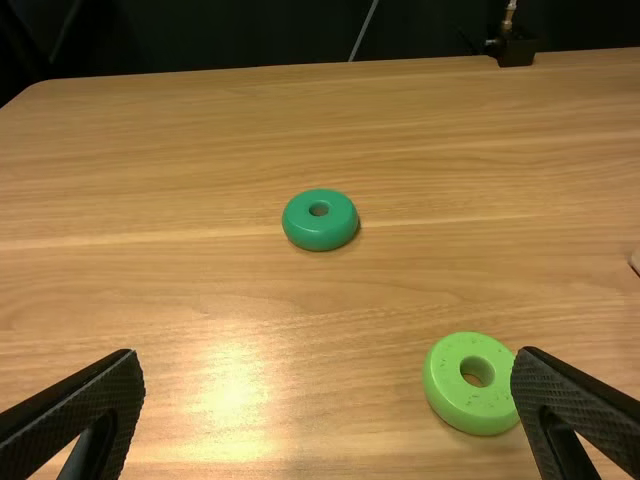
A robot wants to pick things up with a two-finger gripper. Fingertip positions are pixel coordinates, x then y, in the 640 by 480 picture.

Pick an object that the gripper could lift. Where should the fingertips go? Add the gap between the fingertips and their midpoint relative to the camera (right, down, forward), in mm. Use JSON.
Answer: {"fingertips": [[270, 227], [370, 221]], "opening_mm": 78, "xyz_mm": [-2, -10, 306]}

